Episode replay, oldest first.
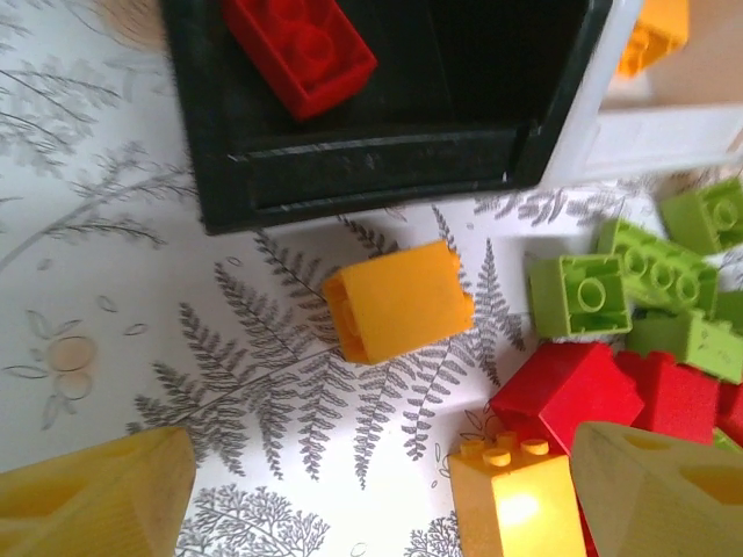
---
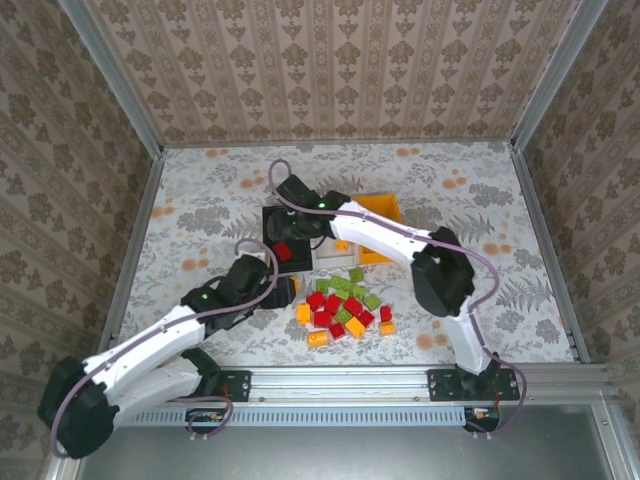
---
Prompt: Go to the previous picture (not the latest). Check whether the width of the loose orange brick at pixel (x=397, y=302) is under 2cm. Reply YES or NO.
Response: NO.

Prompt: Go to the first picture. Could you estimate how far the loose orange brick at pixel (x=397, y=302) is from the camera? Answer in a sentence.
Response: The camera depth at the loose orange brick at pixel (x=397, y=302) is 14.4cm.

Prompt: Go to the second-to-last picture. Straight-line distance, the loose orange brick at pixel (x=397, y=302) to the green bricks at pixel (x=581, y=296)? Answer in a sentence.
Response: In the real scene, the loose orange brick at pixel (x=397, y=302) and the green bricks at pixel (x=581, y=296) are separated by 8.9cm, point to point.

